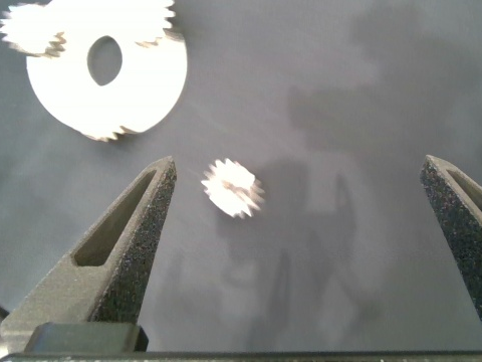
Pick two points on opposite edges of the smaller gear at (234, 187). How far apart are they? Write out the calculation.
True span ~ 4.4 cm
Edge pixels: (218, 207), (248, 171)
Span in the image = sqrt((248 - 218)**2 + (207 - 171)**2) = 47 px
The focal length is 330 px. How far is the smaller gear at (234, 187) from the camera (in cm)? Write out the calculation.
Depth = focal length * true span / span in the image = 330 * 4.4 / 47 = 30.9 cm
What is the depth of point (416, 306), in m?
0.32
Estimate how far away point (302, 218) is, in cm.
31.5
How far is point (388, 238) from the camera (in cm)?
31.3
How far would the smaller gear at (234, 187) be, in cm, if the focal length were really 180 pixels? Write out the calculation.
Depth = focal length * true span / span in the image = 180 * 4.4 / 47 = 16.9 cm
